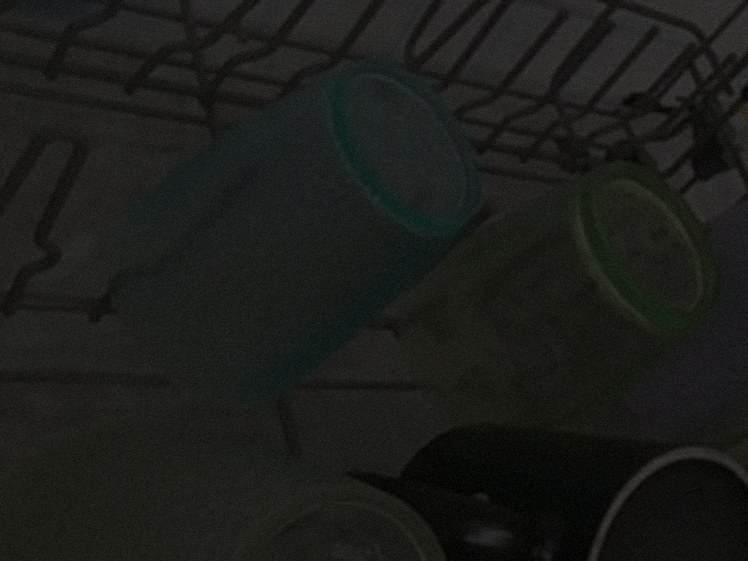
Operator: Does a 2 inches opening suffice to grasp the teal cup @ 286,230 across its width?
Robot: no
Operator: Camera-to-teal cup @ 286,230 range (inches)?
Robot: 11.7 inches
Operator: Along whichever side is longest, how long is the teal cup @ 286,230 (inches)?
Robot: 4.6 inches
